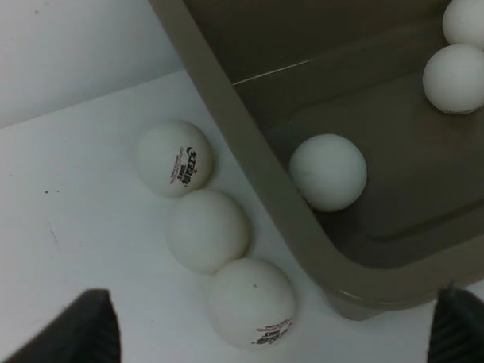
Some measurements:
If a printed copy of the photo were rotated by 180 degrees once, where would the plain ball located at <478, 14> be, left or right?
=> left
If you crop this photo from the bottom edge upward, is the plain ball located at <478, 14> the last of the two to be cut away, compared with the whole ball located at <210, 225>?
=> yes
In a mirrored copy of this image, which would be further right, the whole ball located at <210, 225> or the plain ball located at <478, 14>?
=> the whole ball
